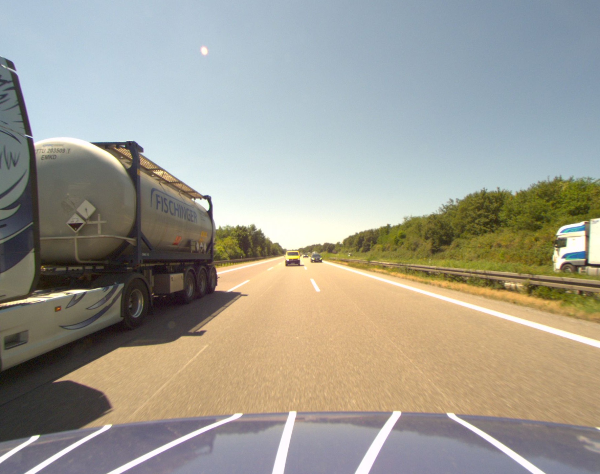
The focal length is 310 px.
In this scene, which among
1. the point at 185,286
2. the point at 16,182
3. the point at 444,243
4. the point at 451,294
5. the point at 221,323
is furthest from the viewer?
the point at 444,243

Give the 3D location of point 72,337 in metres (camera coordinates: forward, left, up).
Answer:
(4.54, 3.48, -1.54)

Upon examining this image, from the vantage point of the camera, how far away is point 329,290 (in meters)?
13.4

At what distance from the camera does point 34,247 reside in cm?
398

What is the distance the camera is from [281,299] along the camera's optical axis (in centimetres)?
1094

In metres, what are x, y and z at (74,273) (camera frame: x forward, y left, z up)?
(6.48, 4.86, -0.79)

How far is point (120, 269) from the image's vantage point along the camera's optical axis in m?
6.57

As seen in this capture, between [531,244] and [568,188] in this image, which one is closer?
[531,244]

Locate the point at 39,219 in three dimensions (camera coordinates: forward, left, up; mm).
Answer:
(4072, 3493, 228)

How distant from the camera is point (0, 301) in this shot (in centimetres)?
343

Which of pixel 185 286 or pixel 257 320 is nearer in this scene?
pixel 257 320

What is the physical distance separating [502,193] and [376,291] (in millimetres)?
56639

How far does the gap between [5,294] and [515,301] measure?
11.8 metres

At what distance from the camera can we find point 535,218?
4462 centimetres

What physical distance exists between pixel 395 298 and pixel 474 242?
53.1m

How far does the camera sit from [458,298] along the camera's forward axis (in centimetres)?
1058

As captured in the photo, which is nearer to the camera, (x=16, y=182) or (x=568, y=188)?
(x=16, y=182)

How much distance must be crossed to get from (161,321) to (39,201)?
4.46 metres

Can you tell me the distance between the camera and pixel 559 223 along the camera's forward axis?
132 ft

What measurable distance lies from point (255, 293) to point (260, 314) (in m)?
4.74

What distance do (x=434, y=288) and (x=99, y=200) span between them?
13.0 meters

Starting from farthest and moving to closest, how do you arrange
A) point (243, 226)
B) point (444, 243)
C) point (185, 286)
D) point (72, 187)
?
point (243, 226), point (444, 243), point (185, 286), point (72, 187)

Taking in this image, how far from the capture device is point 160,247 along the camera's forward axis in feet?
26.7
